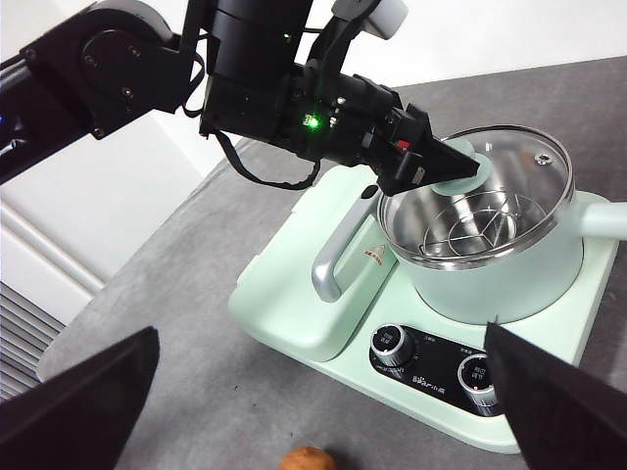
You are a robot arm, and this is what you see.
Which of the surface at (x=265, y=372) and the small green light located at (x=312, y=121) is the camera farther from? the surface at (x=265, y=372)
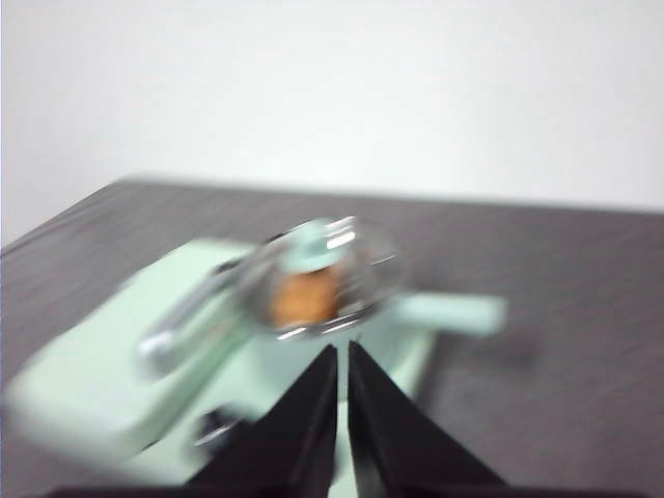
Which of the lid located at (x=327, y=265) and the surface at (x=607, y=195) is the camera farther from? the surface at (x=607, y=195)
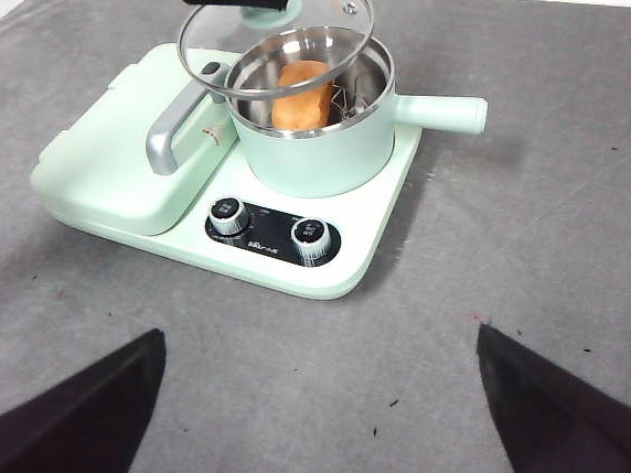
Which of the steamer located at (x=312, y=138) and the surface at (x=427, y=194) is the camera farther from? the surface at (x=427, y=194)
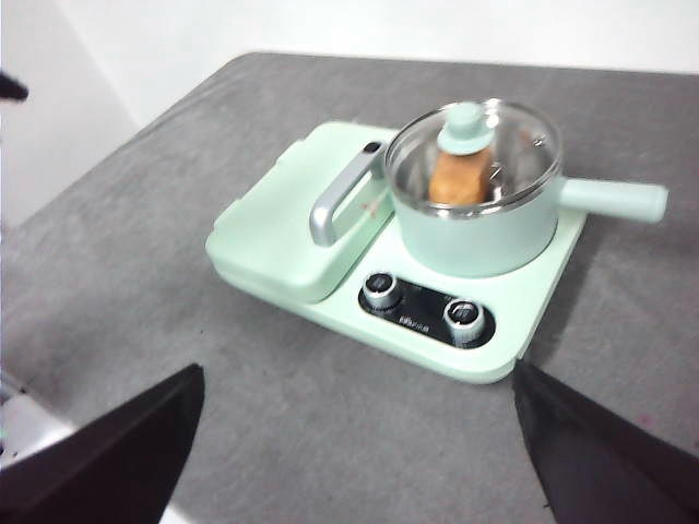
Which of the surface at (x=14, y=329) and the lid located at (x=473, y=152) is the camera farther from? the surface at (x=14, y=329)
